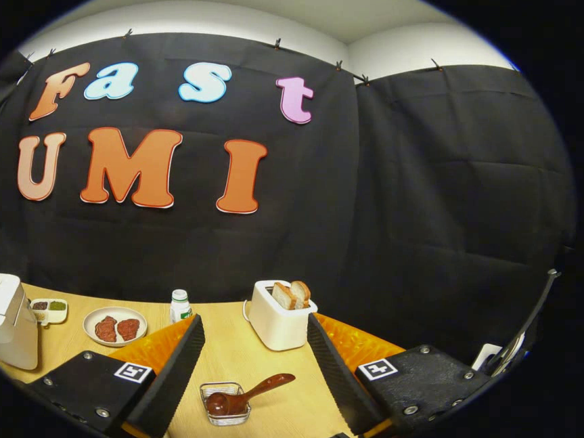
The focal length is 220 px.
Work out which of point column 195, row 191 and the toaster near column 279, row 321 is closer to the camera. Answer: the toaster near column 279, row 321
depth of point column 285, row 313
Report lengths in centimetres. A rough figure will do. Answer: 44 centimetres
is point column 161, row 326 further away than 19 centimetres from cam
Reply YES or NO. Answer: YES
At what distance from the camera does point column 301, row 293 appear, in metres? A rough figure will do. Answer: 0.49 metres
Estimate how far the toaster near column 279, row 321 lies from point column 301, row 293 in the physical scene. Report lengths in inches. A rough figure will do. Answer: 4 inches
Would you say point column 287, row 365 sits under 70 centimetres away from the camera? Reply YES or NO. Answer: YES
